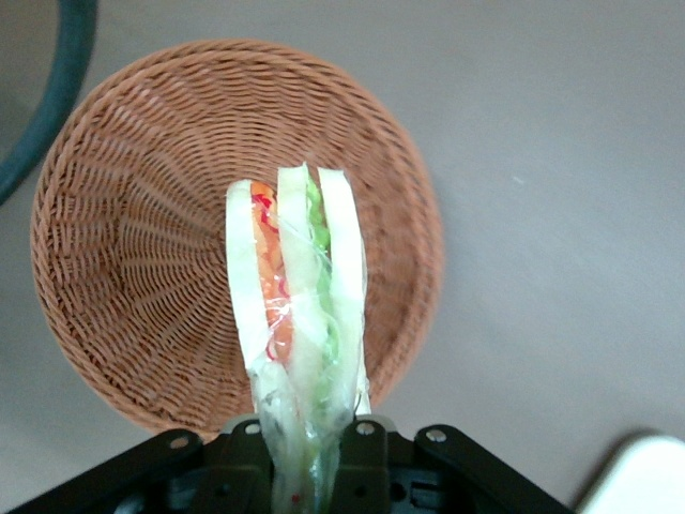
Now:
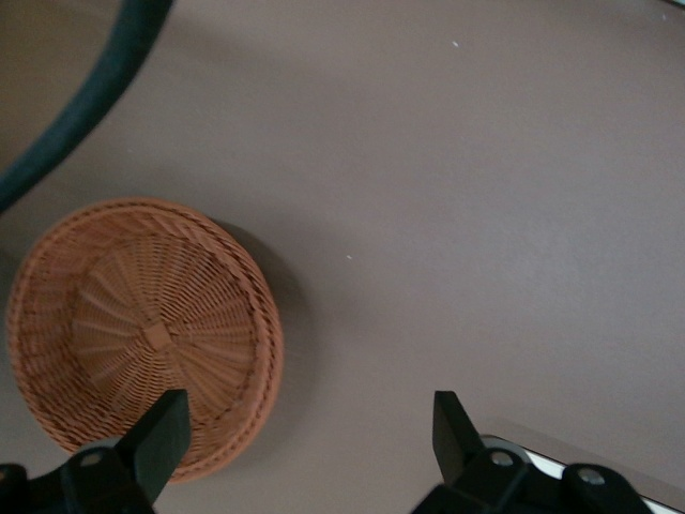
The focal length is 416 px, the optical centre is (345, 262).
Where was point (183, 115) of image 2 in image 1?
out of view
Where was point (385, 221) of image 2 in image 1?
[578, 137]
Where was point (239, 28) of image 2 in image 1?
out of view
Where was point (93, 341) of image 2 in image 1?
[147, 250]
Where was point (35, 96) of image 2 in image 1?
out of view
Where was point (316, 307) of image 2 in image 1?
[463, 242]
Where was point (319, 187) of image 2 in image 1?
[496, 79]
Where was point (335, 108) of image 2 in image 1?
out of view
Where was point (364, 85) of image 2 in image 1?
out of view
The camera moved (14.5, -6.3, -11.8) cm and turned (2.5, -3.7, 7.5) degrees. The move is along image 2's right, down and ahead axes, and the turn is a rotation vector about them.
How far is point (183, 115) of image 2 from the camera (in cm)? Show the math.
Match in image 1: out of view, so can't triangulate
Depth ≈ 44.2 cm
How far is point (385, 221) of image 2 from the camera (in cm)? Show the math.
Match in image 1: (578, 137)
Lens distortion: small
Without the rotation = (578, 137) rotated by (-2.5, 3.7, -7.5) degrees = (593, 121)
Shift in x = 593 − 385 = 208 px
Pixels from centre = 593 − 345 = 248 px
Depth = (focal length × move right − pixels from centre × move ahead) / shift = (416 × 14.5 − 248 × (-11.8)) / 208 = (6032 − (-2926.4)) / 208 = 8958.4 / 208 = 43.1 cm
